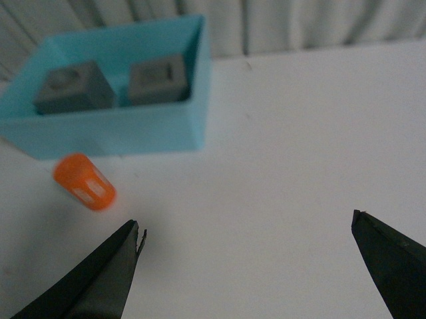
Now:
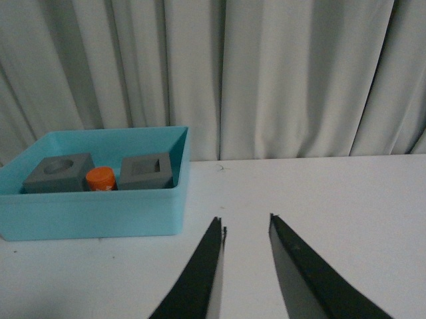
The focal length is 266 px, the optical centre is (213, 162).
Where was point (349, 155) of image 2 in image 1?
[416, 36]
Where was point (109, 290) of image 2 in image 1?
[135, 207]
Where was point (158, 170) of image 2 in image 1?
[170, 78]
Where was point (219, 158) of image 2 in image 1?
[245, 51]
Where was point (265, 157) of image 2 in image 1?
[303, 46]
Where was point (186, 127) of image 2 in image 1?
[201, 17]
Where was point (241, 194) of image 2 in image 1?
[271, 97]
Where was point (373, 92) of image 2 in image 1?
out of view
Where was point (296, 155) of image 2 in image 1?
[344, 41]
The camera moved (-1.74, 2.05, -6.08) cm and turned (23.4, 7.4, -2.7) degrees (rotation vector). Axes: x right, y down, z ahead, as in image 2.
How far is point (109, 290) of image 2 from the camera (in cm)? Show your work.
Same point in image 1: (135, 207)
Lens distortion: small
Without the rotation = (135, 207) rotated by (-23.4, -7.4, 2.7) degrees = (72, 335)
Shift in y = 335 - 290 = 45 px
Pixels from centre = 335 - 162 = 173 px
Depth = (focal length * move down - pixels from centre * move ahead) / shift = (266 * 2.05 - 173 * (-6.08)) / 45 = (545.3 - (-1051.84)) / 45 = 1597.14 / 45 = 35.5 cm
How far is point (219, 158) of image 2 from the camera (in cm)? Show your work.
Same point in image 1: (245, 51)
Lens distortion: small
Without the rotation = (245, 51) rotated by (-23.4, -7.4, 2.7) degrees = (211, 167)
Shift in y = 167 - 158 = 9 px, too small to triangulate
Depth: about 66.8 cm
